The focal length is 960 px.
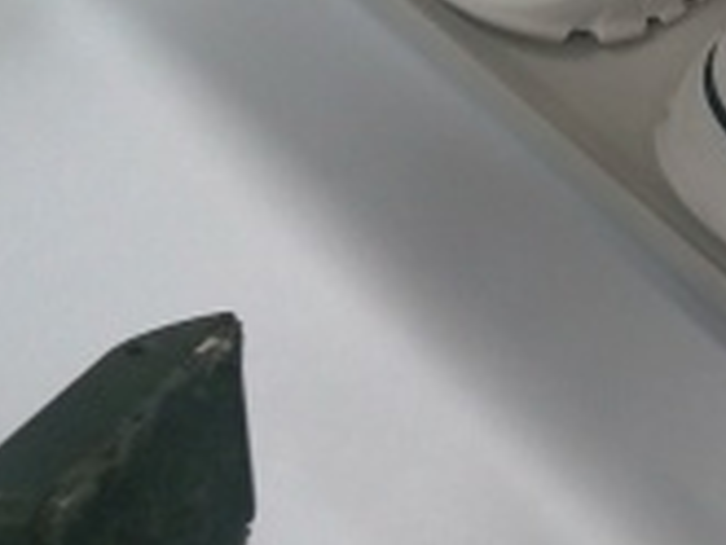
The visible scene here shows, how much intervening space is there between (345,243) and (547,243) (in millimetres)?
45

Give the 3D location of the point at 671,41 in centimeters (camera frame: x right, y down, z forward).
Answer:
(7.8, -5.9, 23.5)

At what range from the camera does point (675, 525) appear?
0.167 meters

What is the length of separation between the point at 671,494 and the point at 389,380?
6.1 cm

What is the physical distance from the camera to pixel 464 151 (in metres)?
0.229

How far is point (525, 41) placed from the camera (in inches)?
9.51

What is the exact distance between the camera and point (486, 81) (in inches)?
9.07

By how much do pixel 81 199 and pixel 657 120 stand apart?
0.449 ft

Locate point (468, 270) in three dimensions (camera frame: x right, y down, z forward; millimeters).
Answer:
(24, 0, 209)

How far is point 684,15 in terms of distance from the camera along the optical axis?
239mm

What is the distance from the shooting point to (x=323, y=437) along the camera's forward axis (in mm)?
192

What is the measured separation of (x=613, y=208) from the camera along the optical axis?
0.682ft

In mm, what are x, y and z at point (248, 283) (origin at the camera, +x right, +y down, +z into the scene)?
(-24, 3, 217)

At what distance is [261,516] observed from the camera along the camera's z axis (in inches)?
7.27

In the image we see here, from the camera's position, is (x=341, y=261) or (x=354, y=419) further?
(x=341, y=261)

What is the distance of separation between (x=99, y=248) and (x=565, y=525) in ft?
0.404

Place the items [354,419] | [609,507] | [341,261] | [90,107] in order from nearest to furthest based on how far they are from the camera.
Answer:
[609,507] < [354,419] < [341,261] < [90,107]

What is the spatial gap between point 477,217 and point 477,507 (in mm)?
69

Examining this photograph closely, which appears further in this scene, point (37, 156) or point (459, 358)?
point (37, 156)

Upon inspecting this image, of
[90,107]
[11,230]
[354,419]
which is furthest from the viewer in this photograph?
[90,107]

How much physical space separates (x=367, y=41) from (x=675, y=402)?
129 millimetres

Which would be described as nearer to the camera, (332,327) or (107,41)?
(332,327)

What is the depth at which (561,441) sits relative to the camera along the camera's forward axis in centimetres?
18.1
